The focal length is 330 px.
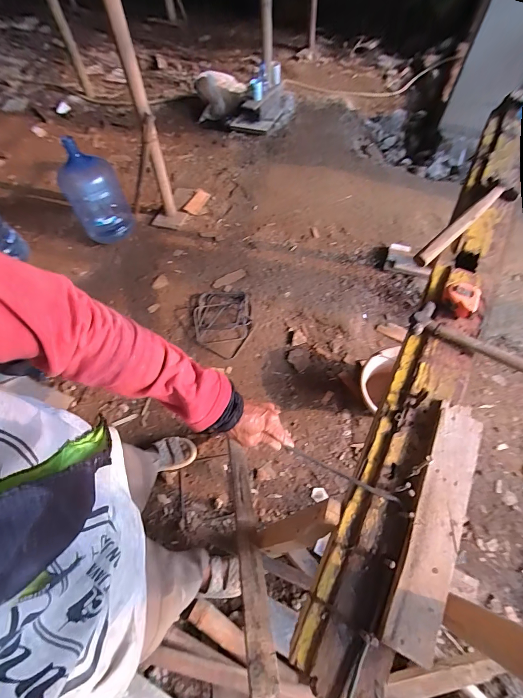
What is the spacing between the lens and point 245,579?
0.81 meters

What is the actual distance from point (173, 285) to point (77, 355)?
148.8 centimetres

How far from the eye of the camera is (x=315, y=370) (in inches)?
58.23

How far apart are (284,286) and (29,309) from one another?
1.45m

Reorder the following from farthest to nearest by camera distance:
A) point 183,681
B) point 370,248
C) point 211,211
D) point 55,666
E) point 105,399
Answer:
point 211,211
point 370,248
point 105,399
point 183,681
point 55,666

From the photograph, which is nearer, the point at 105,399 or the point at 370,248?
the point at 105,399

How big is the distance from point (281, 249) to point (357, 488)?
1.55 m

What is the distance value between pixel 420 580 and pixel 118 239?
7.272 ft

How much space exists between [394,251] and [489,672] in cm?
157.5

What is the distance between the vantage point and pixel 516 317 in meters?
1.48

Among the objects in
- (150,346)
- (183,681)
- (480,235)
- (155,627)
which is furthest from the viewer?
(183,681)

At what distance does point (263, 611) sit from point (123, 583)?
498mm

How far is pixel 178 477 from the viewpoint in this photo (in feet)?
4.33

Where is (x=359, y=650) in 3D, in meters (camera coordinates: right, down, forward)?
(0.119, 0.367, 0.405)

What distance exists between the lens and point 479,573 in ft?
3.76

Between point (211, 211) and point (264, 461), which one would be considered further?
point (211, 211)

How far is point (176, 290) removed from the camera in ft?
5.79

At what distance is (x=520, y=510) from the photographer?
124.0 cm

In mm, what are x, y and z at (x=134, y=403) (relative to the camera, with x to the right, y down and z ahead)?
(-564, 245, 1482)

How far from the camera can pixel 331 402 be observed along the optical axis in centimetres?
142.2

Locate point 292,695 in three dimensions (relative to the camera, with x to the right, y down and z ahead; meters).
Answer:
(0.086, 0.952, 0.914)

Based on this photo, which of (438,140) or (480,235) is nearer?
(480,235)

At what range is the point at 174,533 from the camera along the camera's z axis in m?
1.21
